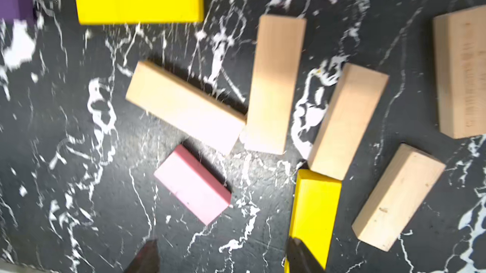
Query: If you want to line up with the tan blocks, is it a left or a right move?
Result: right
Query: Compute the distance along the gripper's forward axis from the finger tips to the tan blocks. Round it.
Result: approx. 10 centimeters
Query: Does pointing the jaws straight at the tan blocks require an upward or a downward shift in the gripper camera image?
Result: up
